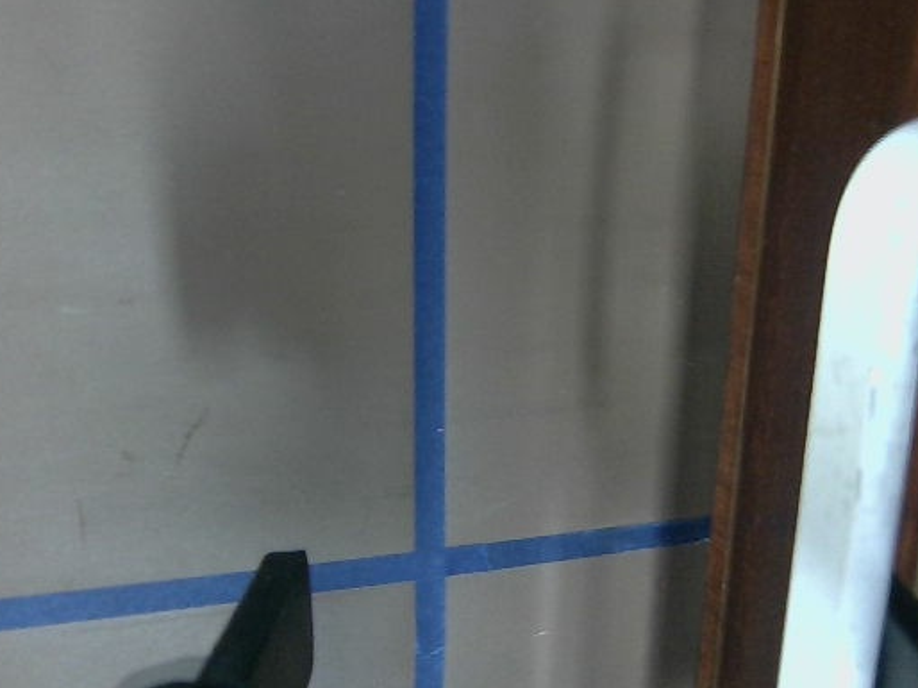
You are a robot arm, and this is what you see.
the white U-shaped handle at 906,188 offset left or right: 5 cm to the right.
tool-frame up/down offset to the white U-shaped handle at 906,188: 7 cm up.
